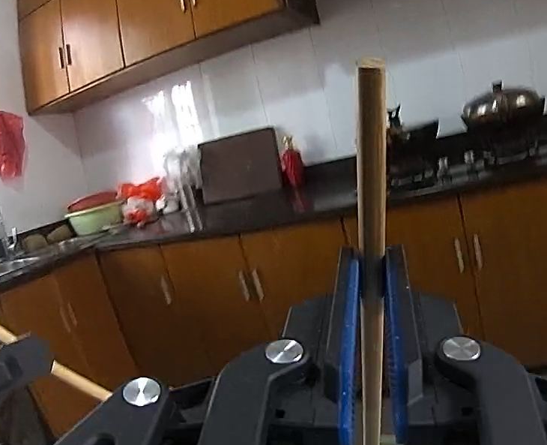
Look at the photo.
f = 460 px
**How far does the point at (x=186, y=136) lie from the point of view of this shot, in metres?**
2.32 meters

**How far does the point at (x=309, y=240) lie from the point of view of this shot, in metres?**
1.54 meters

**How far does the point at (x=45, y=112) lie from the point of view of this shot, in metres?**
2.38 meters

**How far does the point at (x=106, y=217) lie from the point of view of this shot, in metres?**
2.30 meters

